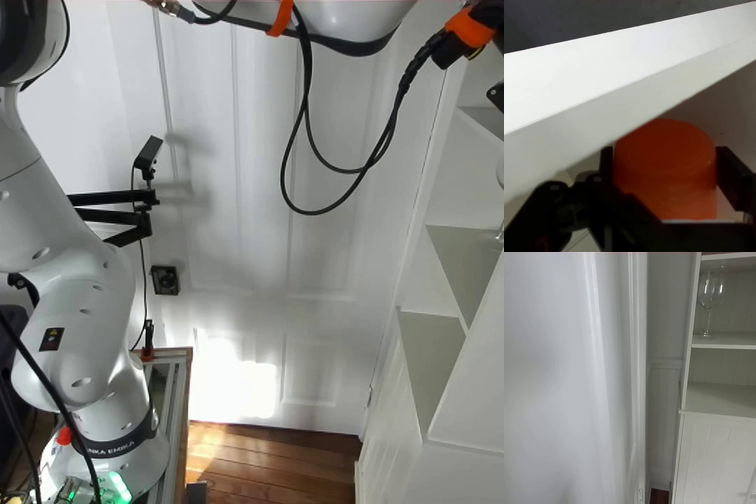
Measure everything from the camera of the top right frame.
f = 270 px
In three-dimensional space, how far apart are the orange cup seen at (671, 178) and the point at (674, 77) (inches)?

2.8 in.

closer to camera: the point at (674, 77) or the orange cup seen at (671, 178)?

The point at (674, 77).

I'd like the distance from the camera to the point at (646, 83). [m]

0.079 m.

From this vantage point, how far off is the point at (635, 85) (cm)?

7.6 cm.

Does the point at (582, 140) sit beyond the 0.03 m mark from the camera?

Yes.

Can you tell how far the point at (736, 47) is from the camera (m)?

0.122 m.

